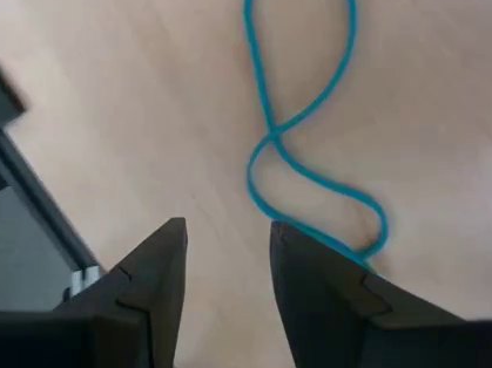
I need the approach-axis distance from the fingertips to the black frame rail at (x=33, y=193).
Around 6.5 cm.
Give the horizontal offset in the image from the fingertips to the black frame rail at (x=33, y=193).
Left 8.6 cm.
